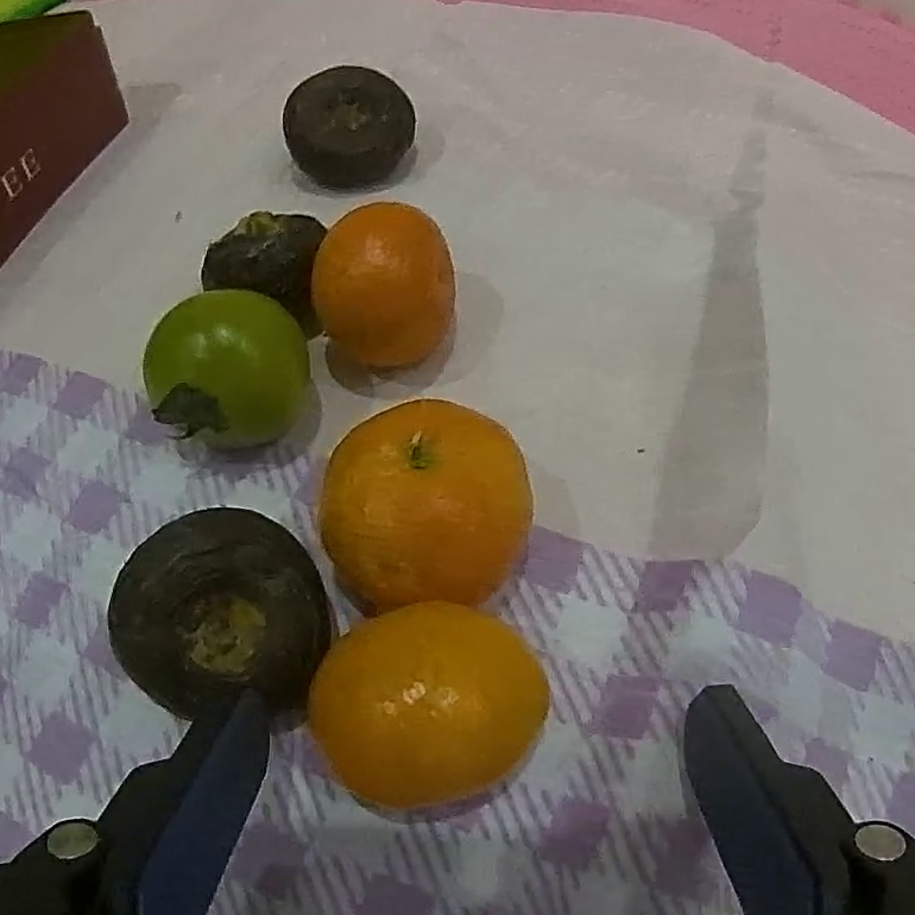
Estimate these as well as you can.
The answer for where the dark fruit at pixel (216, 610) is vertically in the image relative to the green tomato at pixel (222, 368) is down.
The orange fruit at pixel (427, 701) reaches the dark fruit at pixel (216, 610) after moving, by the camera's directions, 37 mm left, 12 mm up and 12 mm forward.
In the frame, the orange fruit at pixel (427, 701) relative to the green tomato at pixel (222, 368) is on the right.
